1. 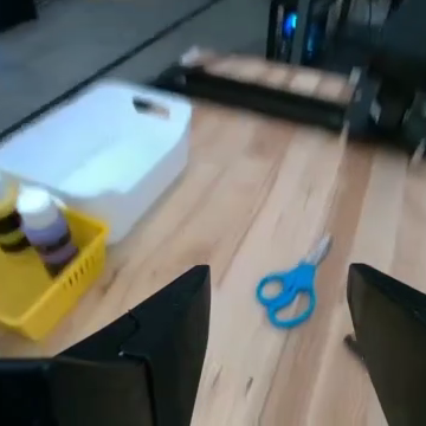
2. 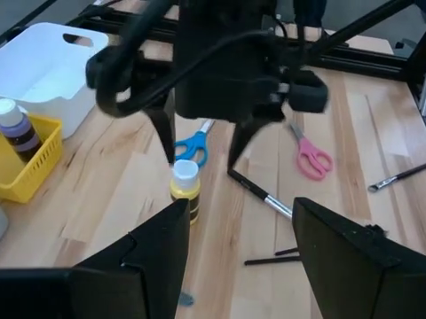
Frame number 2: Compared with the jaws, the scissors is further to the right in the image.
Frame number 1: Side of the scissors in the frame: right.
